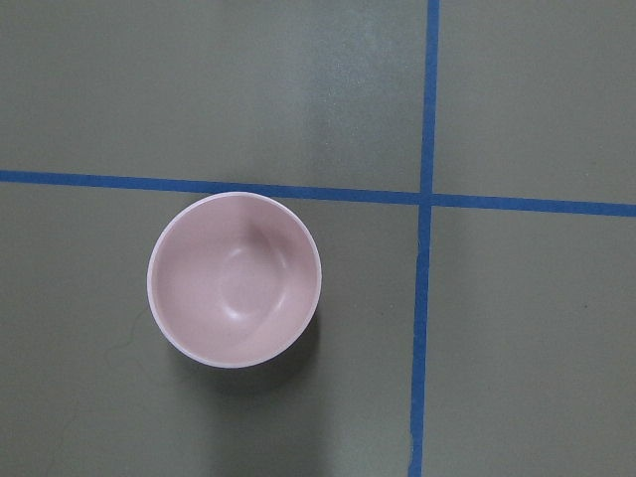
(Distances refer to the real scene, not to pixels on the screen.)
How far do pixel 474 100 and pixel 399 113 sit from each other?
0.211 feet

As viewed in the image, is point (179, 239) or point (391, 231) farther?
point (391, 231)

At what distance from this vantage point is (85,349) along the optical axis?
376mm

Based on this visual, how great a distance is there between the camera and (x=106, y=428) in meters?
0.366

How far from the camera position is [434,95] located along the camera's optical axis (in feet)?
1.289

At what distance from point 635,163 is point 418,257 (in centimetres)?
19.5

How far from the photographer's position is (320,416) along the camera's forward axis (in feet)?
1.185

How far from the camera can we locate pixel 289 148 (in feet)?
1.290

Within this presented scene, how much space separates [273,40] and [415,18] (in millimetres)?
127

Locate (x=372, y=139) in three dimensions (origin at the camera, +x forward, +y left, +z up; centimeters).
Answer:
(39.0, -4.6, 8.3)

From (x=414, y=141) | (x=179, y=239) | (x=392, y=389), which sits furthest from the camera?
(x=414, y=141)

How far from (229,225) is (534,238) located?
24.5 centimetres

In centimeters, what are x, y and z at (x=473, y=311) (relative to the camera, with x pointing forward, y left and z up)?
(36.6, -12.4, -6.0)

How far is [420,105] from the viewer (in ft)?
1.287

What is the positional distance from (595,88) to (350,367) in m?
0.311

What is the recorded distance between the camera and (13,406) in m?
0.372

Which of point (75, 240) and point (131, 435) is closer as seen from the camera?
point (131, 435)

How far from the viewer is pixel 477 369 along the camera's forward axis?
1.181ft

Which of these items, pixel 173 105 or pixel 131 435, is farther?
pixel 173 105

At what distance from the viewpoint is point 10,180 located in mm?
399

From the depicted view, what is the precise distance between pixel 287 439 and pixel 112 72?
349 mm

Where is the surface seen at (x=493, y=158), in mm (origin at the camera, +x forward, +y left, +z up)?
(383, -146, 66)

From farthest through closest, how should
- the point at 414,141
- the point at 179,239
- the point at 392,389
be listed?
the point at 414,141 → the point at 392,389 → the point at 179,239
